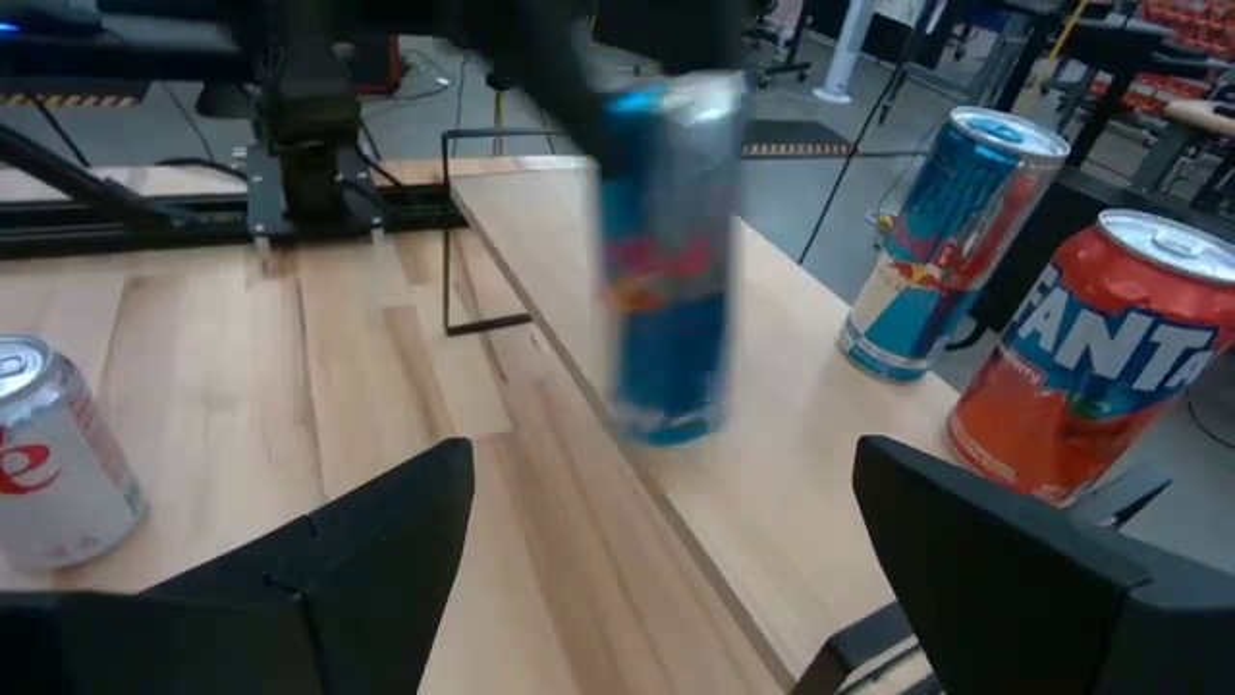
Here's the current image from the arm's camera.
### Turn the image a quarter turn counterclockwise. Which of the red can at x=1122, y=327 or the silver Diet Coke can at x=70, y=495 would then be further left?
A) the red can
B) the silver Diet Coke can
A)

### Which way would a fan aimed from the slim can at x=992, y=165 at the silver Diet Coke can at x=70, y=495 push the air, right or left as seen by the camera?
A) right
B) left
B)

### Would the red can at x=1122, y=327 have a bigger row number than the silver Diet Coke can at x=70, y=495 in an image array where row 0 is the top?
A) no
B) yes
A)

